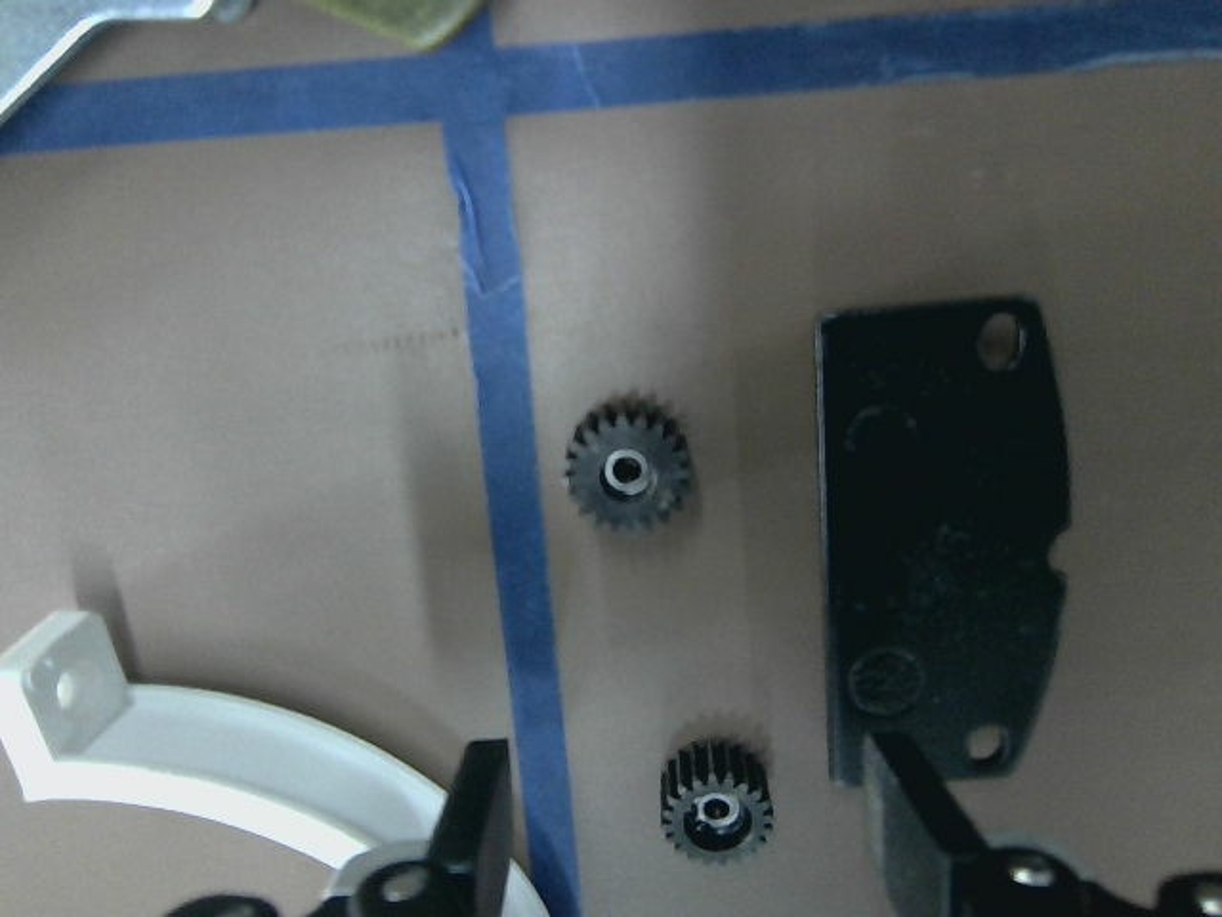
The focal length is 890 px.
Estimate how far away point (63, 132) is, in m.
0.14
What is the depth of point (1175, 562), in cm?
16.1
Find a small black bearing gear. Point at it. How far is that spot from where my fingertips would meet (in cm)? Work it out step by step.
Where the fingertips would meet: pixel (685, 779), depth ≈ 16.0 cm
Small black bearing gear: pixel (631, 463), depth ≈ 15.3 cm
Forward = object depth - fingertip depth = 15.3 - 16.0 = -0.7 cm
Right of the fingertips ≈ -1.0 cm
Down from the fingertips ≈ -5.7 cm
Straight-line distance = √(forward² + right² + down²) = √((-0.7)² + (-1.0)² + (-5.7)²) = 5.8 cm
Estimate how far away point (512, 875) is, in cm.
18.0
